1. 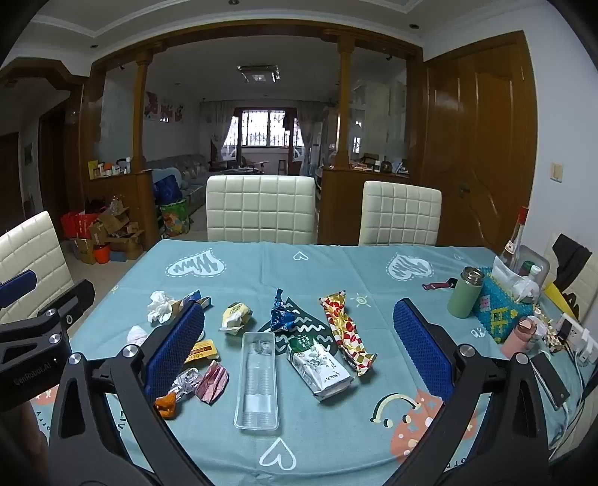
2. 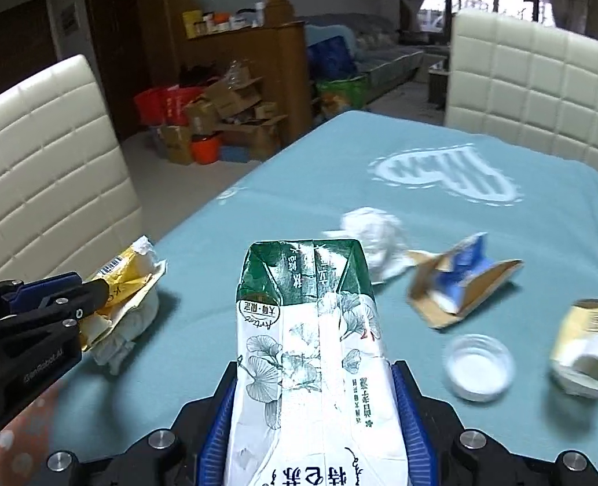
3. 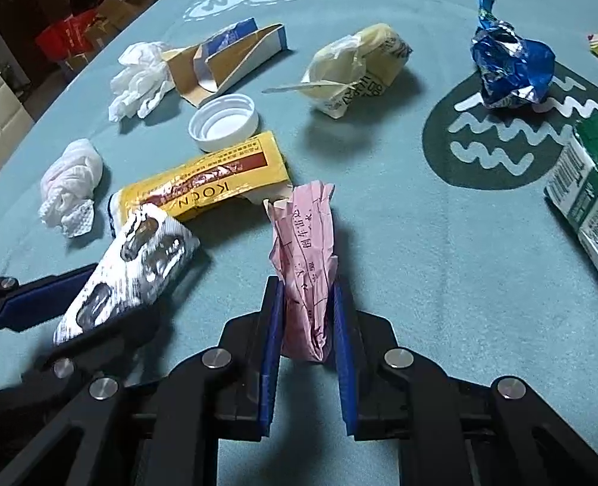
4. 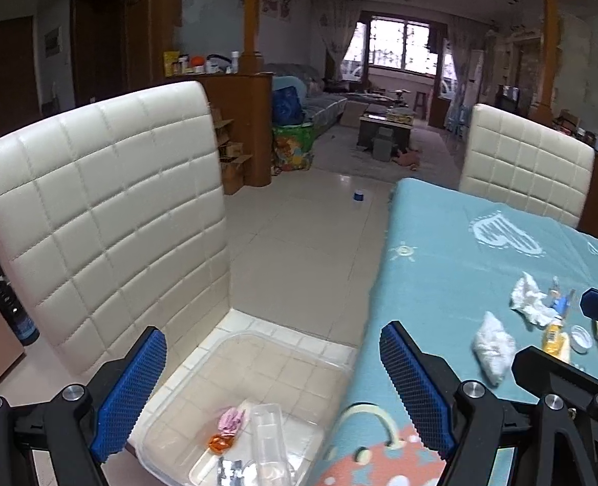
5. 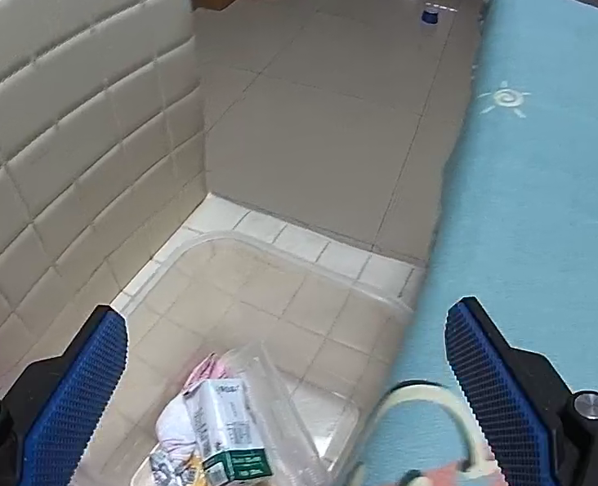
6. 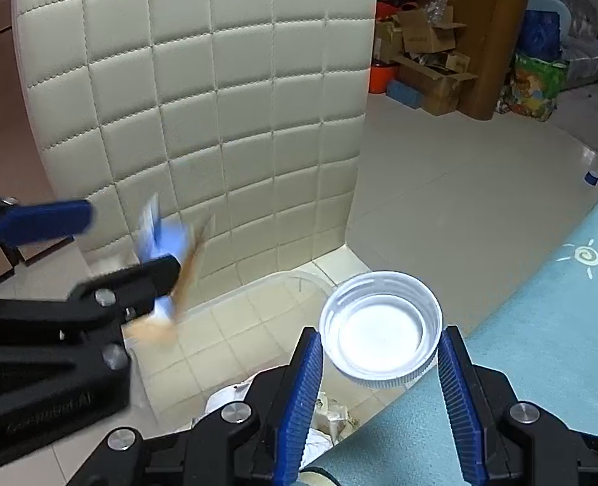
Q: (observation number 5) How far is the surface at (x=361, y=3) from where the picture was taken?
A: 208.4 centimetres.
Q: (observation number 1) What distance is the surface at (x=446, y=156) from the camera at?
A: 153.7 centimetres.
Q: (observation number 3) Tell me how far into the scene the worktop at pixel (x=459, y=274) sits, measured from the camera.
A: 12.7 centimetres.
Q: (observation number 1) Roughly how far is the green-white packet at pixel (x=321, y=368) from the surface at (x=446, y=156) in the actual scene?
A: 194.3 centimetres.
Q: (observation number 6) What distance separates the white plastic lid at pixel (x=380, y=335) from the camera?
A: 12.7 centimetres.
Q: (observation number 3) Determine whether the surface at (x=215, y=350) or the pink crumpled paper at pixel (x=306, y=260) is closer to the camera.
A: The surface at (x=215, y=350).
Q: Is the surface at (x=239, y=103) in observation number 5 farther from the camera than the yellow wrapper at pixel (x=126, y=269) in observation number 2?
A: Yes.
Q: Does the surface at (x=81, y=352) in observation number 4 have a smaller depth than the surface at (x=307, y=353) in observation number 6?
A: No.
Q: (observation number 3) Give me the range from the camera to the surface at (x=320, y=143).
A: 17.9 centimetres.
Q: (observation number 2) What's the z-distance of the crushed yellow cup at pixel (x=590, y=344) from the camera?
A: 14.1 centimetres.
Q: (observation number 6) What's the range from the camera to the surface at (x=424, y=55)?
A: 187.2 centimetres.
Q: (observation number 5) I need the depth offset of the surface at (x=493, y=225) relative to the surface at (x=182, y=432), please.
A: -17.6 centimetres.
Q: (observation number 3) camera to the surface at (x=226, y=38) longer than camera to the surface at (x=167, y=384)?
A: Yes.
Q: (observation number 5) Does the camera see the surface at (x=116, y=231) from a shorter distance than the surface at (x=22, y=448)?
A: No.
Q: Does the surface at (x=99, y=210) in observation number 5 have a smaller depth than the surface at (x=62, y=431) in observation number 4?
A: No.
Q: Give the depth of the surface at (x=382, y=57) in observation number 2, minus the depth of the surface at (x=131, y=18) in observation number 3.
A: 165.0 centimetres.
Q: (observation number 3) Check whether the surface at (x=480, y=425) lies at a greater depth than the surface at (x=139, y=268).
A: No.
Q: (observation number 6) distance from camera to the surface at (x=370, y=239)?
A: 130.5 centimetres.
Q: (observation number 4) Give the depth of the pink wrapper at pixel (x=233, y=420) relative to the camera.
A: 46.9 centimetres.
